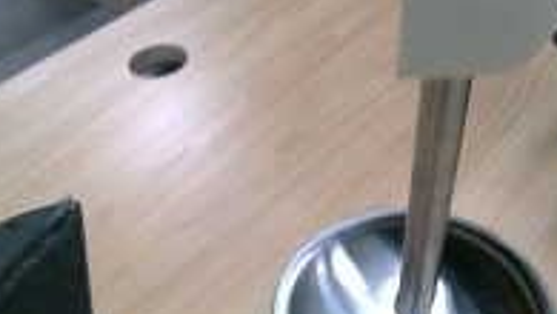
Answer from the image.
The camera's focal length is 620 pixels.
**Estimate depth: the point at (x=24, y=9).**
Approximately 186.8 centimetres.

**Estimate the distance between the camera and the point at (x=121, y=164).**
Close to 42.8 centimetres.

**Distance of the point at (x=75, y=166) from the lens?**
Looks like 42.8 centimetres.

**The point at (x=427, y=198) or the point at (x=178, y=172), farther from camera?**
The point at (x=178, y=172) is more distant.

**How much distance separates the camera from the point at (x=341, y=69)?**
Estimated at 49.3 centimetres.

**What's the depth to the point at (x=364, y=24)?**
It's roughly 54.1 centimetres from the lens.

